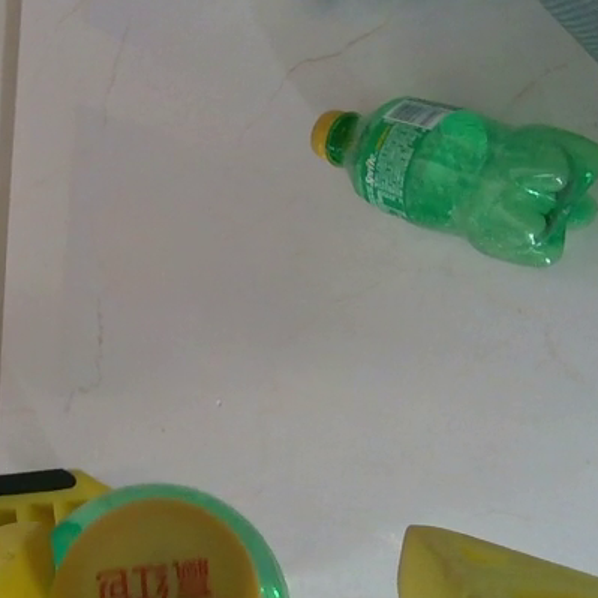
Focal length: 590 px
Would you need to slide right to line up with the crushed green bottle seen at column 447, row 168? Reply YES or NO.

YES

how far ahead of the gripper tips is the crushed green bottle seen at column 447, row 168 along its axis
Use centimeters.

About 21.4 centimetres

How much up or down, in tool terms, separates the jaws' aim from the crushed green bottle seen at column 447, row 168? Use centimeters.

Up by 2.1 centimetres

